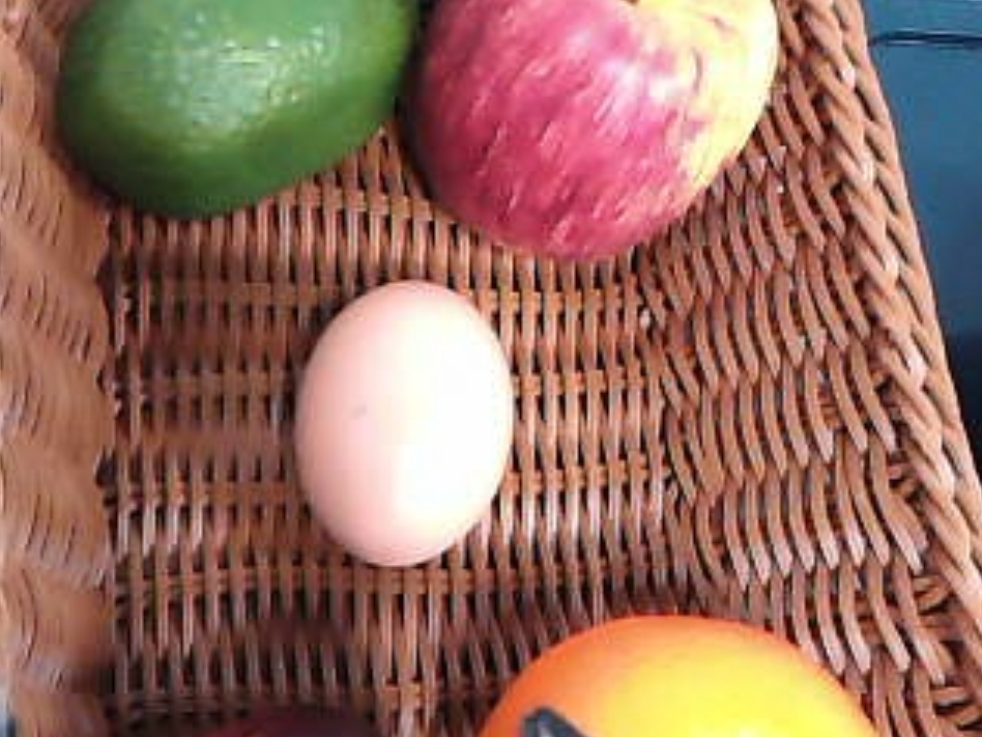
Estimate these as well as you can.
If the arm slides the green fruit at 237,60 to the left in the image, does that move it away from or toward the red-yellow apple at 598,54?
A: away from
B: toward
A
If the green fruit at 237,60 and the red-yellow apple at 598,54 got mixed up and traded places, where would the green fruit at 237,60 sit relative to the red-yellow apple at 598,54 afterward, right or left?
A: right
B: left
A
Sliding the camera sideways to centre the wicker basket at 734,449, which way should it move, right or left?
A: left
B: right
B
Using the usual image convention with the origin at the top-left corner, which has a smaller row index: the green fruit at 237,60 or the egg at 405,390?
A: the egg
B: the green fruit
B
